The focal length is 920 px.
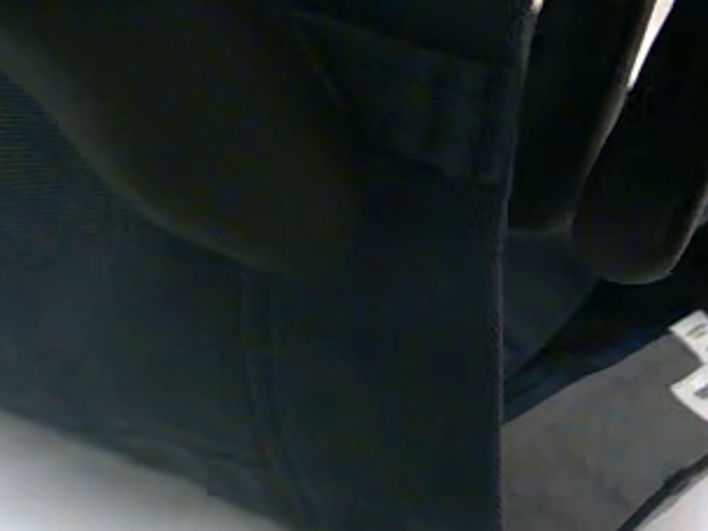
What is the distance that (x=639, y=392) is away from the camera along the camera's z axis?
0.891ft

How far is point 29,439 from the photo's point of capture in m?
0.201

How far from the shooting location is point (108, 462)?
19.9cm

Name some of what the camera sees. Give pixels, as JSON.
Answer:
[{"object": "lifted waistband", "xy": [392, 336]}]

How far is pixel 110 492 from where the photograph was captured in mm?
194

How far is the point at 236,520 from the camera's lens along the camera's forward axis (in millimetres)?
195

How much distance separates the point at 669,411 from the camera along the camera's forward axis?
26.8cm

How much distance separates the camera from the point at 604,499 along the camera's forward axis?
0.235 meters

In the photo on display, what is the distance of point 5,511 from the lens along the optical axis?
0.615ft
